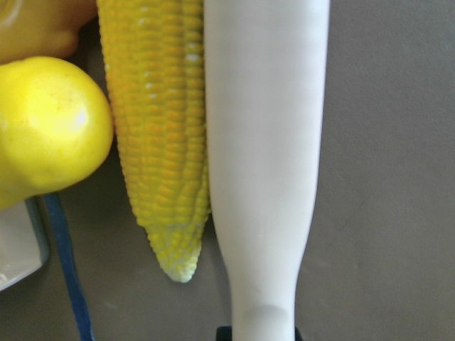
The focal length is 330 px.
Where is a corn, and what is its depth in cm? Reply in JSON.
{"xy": [152, 45], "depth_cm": 11.5}
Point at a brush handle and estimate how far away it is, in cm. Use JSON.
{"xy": [266, 45], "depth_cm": 9.0}
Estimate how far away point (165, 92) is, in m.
0.119
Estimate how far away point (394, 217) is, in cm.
16.6
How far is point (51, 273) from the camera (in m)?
0.195
